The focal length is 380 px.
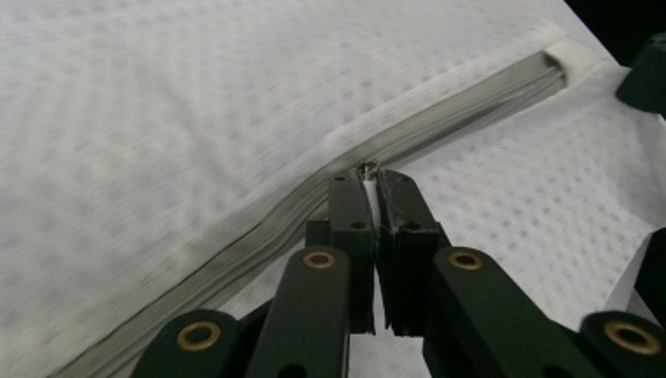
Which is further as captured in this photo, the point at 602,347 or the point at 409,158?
the point at 409,158

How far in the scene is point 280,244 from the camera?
0.119 m

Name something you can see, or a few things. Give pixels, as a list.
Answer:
- zipper (448,109)

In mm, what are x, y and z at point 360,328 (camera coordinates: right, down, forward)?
(6, 32, 85)

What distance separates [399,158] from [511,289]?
0.328 feet

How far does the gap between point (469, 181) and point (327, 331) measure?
0.133 meters

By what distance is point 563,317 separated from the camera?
0.162m

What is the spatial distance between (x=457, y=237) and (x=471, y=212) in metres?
0.015

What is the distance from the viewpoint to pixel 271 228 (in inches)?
4.64

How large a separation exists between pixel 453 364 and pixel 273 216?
69 mm

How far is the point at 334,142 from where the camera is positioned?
0.460 feet

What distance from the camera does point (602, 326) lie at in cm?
5.8

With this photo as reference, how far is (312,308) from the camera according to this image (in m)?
0.061

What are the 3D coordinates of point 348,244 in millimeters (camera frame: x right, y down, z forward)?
(3, 12, 83)

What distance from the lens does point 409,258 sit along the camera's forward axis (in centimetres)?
8.1

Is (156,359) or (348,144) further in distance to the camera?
(348,144)

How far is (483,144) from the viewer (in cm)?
17.8

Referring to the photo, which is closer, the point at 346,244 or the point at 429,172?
the point at 346,244
